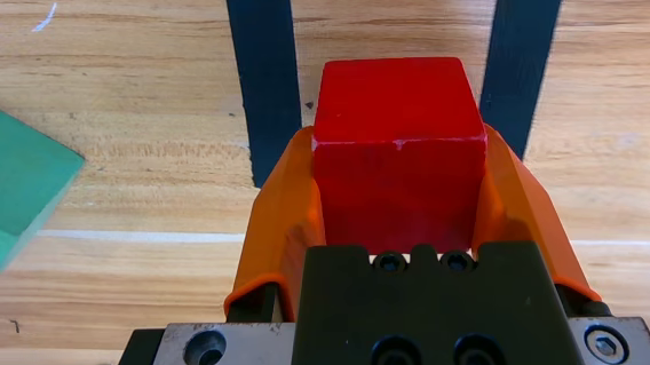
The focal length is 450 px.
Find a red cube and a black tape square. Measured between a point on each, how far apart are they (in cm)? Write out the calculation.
Red cube: at (397, 147), depth ≈ 10.5 cm
Black tape square: at (260, 32), depth ≈ 14.3 cm
Offset across the image ≈ 5.3 cm
Depth offset = 14.3 - 10.5 = 3.8 cm
Total distance = √(offset across the image² + depth offset²) = √(5.3² + 3.8²) = 6.5 cm
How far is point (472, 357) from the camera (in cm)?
6.5
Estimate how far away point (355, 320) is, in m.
0.068
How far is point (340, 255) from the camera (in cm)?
7.9
